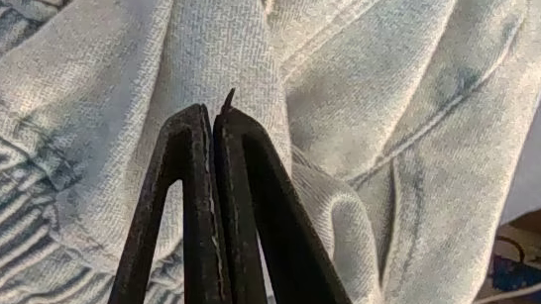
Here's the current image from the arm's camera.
From this vantage point, how far off is pixel [126, 175] (inches)? -> 6.3 inches.
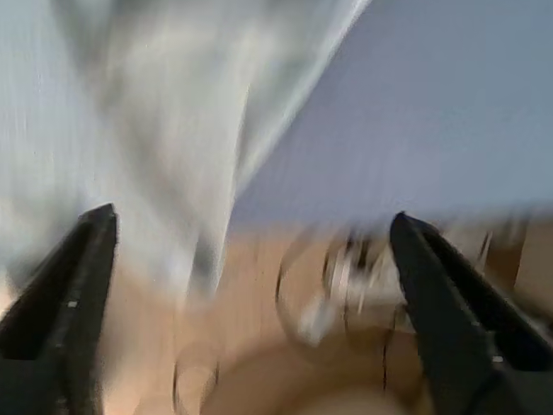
From this vantage point, how far off is pixel [110, 146] (inches)? -> 6.8 inches.
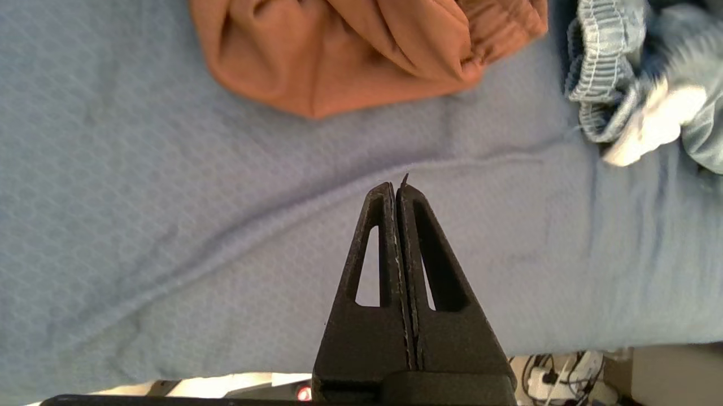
From this vantage point, how far off is pixel [114, 158] (inches)? -> 7.8 inches.
